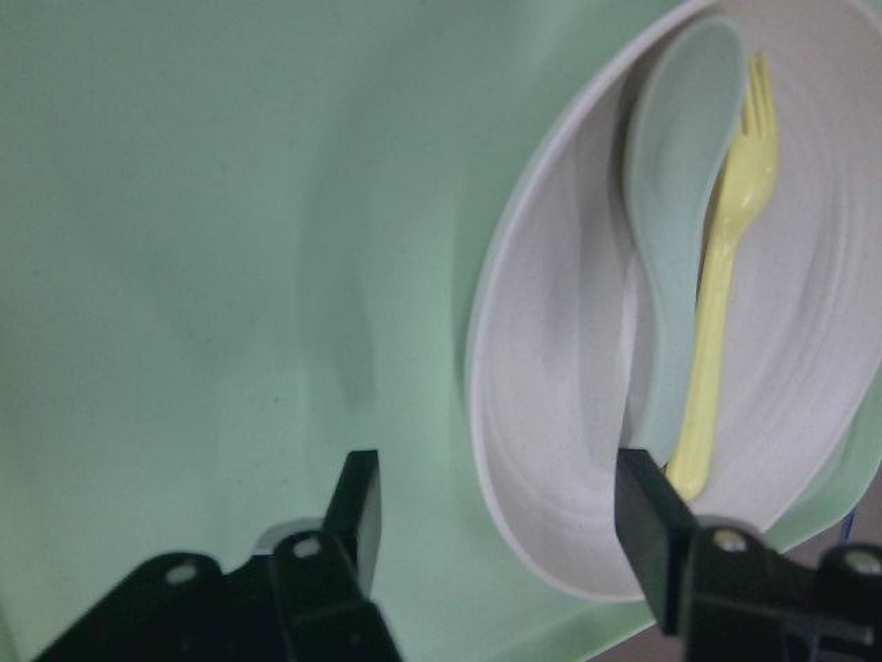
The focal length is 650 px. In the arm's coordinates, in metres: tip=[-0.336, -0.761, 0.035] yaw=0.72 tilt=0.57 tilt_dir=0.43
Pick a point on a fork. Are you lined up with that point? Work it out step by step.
Fork: at (749, 175)
Where the gripper would land: (439, 433)
Error right in the image ≈ 0.101 m
Error up in the image ≈ 0.065 m
Image right, in the arm's axes = (cos(yaw), sin(yaw)) = (cos(0.72), sin(0.72)) = (0.752, 0.659)
Image up, in the arm's axes = (-sin(yaw), cos(yaw)) = (-0.659, 0.752)
Move = error right × image right + error up × image up = 0.101 × (0.752, 0.659) + 0.065 × (-0.659, 0.752) = (0.033, 0.115) m
New position = tip + move = (-0.336, -0.761) + (0.033, 0.115) = (-0.303, -0.646) m
Distance to move = √(0.033² + 0.115²) = 0.120 m
Lined up (within 0.02 m)? 0.120 ≥ 0.02, so no
